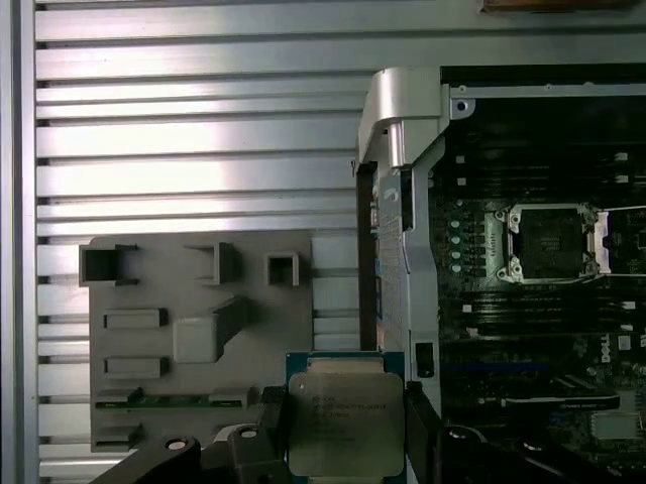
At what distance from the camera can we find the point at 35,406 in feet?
1.298

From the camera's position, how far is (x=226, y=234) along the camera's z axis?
0.396 meters

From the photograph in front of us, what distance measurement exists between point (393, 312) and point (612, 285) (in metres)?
0.237

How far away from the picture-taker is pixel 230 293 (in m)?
0.391

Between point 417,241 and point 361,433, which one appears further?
point 417,241

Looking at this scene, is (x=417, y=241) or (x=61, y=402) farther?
(x=61, y=402)

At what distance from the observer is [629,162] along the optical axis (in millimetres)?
374

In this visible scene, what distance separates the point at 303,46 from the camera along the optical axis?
15.81 inches

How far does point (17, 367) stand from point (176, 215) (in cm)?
22.0

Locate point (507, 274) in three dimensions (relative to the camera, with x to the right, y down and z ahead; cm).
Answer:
(17.4, 2.7, 37.3)

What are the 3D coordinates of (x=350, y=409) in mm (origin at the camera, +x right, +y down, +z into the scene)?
(11, 61, 148)

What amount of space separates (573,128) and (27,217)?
50.6 centimetres

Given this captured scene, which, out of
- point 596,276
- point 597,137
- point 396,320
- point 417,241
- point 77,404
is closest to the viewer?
point 417,241

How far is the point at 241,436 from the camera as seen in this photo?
0.110 meters

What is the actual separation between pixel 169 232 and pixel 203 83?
154 mm

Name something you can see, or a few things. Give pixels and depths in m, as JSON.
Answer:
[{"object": "dark motherboard", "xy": [525, 333], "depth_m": 0.371}, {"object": "grey fixture", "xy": [202, 339], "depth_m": 0.250}, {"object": "open computer case", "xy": [404, 131], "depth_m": 0.230}, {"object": "cpu", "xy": [344, 422], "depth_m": 0.148}, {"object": "ribbed metal table", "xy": [193, 140], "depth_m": 0.401}]

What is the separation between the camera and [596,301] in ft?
1.215

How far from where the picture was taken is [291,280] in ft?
1.245
